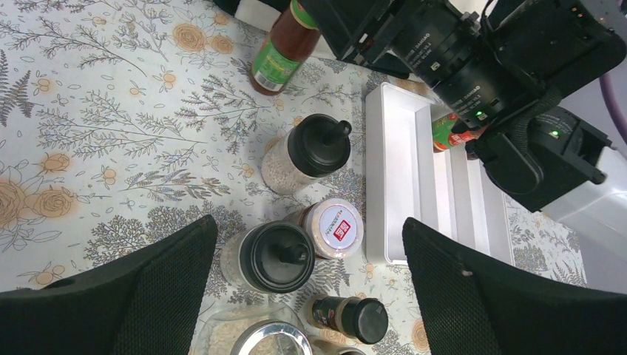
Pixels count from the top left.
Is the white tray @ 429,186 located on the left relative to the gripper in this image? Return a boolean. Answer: False
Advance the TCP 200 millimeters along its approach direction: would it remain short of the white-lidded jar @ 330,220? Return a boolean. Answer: False
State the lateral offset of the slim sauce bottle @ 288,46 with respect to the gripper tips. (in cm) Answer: Close to 2.7 centimeters to the left.
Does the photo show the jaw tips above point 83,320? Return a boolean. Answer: True.
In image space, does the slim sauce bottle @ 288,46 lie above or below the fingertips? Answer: The slim sauce bottle @ 288,46 appears above the fingertips in the picture.
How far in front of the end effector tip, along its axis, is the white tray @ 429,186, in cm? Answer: Looks like 23.2 centimeters.
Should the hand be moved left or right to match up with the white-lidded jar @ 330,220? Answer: Right.
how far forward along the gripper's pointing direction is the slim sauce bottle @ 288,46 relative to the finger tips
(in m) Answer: Estimated 0.250 meters.
